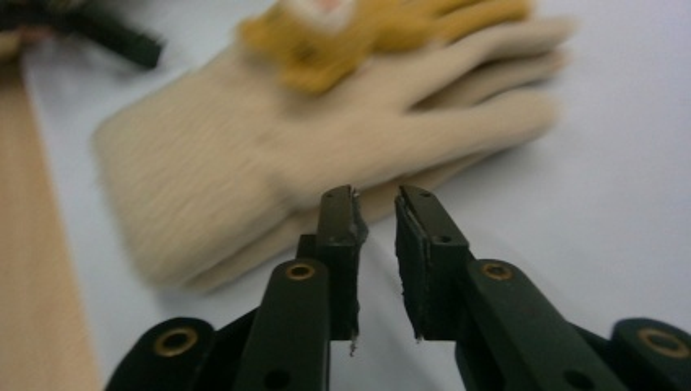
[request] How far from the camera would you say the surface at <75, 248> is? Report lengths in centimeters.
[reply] The camera sees the surface at <75, 248> at a depth of 16.1 cm.
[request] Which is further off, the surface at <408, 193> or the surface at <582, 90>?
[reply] Checking the surface at <408, 193> against the surface at <582, 90>, the farther from the camera turns out to be the surface at <582, 90>.
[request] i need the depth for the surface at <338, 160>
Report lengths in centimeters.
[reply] From where the picture was taken, the surface at <338, 160> is about 12.2 cm away.
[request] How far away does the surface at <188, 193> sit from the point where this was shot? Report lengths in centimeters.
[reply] The surface at <188, 193> lies at roughly 12.3 cm from the camera.
